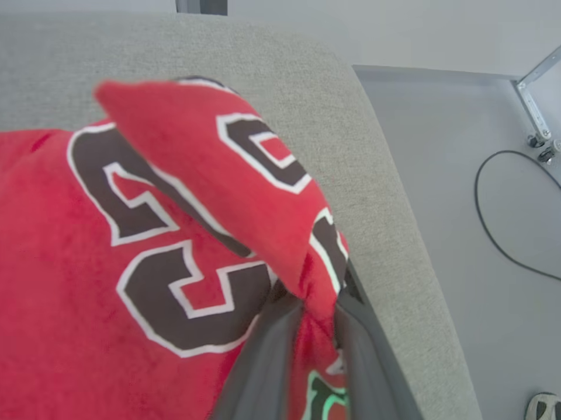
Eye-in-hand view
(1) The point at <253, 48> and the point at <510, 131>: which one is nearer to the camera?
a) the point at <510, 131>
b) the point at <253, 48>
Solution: b)
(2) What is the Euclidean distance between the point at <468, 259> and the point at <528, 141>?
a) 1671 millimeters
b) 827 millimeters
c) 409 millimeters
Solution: c)
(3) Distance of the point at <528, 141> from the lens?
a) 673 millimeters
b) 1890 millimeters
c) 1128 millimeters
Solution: a)
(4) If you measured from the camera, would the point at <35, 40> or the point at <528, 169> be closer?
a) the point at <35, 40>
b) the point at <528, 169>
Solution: a)
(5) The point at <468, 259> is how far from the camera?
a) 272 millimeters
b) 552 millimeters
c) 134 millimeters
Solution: b)
